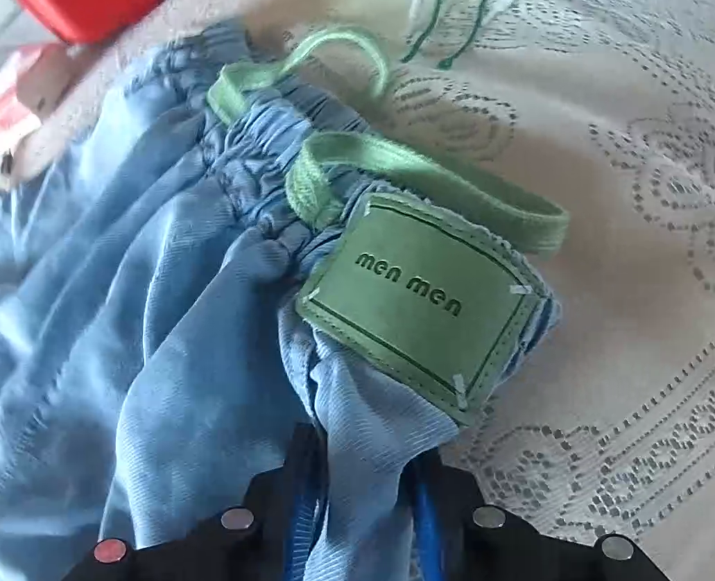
> The waistband @ x=261, y=143 is how far from point x=528, y=564? In millimetres, please. No need to be exact. Digits only.
156
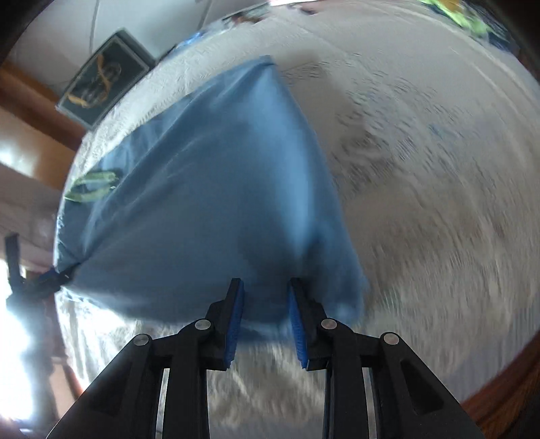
> Point x=102, y=248 is how far from the shorts @ x=209, y=188? In millimetres, please. No need to be exact. Digits only.
164
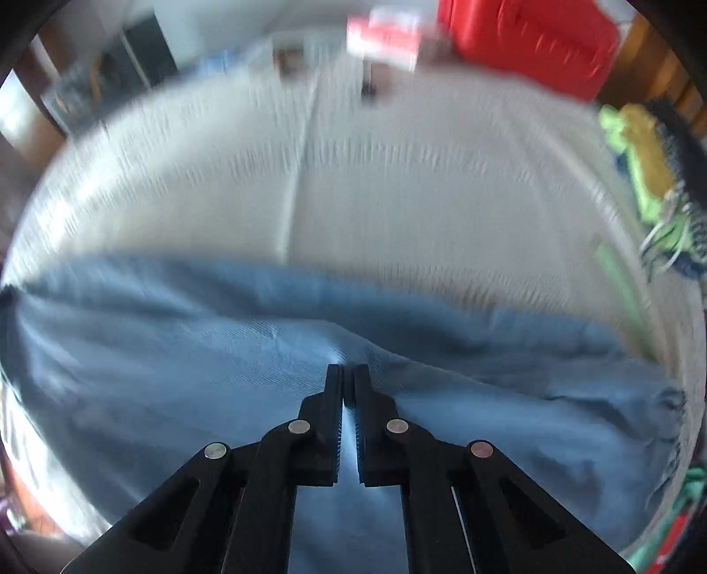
> Point x=433, y=90 is how far from point x=229, y=101? In millimetres, please. No need to be exact. Digits only.
219
